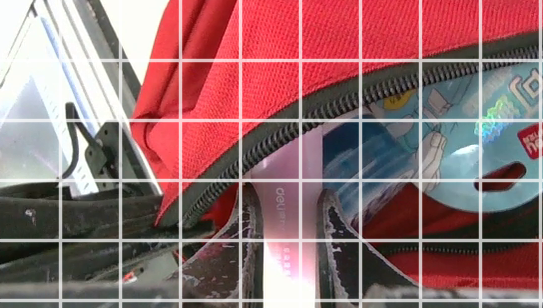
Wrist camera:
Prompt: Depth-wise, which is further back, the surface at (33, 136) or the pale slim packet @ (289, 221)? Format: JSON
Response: {"value": "surface at (33, 136)"}

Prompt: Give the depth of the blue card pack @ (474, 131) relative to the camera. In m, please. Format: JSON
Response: {"value_m": 0.164}

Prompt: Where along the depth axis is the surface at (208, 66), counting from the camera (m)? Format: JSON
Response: {"value_m": 0.278}

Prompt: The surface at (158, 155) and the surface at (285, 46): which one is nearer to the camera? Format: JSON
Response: {"value": "surface at (285, 46)"}

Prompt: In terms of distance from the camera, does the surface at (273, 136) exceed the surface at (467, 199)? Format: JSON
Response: {"value": false}

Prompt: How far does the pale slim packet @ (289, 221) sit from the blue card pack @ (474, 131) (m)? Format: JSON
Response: {"value_m": 0.097}

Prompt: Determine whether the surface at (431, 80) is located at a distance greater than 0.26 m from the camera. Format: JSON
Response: {"value": false}

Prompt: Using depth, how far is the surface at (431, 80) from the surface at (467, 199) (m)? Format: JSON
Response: {"value_m": 0.076}

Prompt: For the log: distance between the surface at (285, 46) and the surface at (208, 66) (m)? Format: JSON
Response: {"value_m": 0.167}

